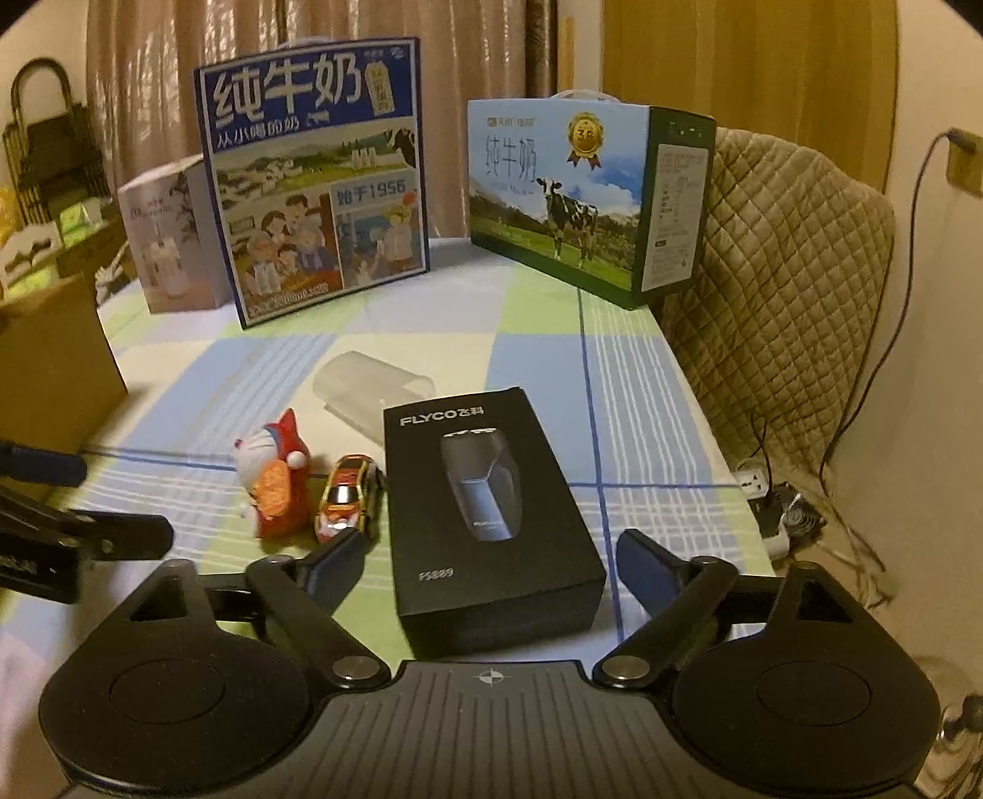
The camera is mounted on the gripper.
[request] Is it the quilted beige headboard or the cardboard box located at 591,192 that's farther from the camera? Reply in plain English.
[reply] I'd go with the quilted beige headboard.
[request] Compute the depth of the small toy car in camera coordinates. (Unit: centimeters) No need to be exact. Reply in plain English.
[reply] I'd estimate 23 cm.
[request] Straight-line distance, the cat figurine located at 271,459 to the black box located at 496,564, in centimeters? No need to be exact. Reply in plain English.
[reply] Estimated: 14 cm.
